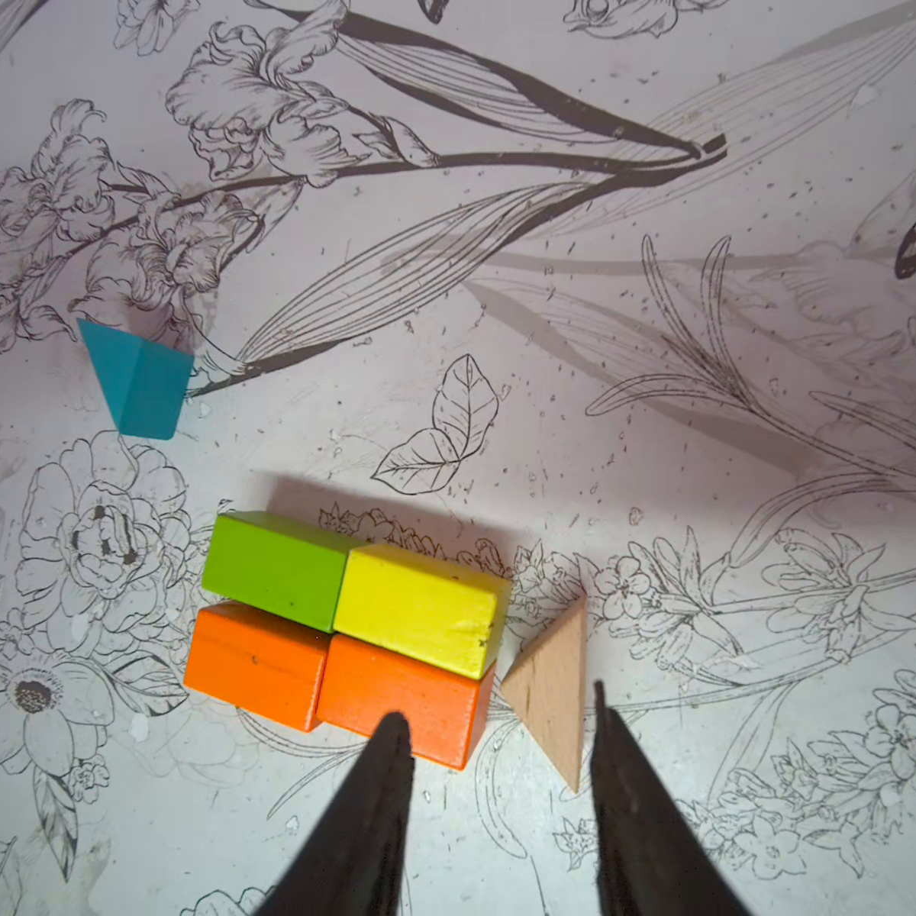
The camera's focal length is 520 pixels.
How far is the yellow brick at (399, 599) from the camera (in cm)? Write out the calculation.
Physical size ≈ 6.2 cm
Edges: (343, 582), (501, 632)
Size in the image = √((501 - 343)² + (632 - 582)²) = 166 px
Depth = focal length · physical size / size in the image = 520 · 6.2 / 166 = 19.4 cm
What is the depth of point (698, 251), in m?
0.21
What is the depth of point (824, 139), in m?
0.20
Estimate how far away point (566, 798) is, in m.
0.20
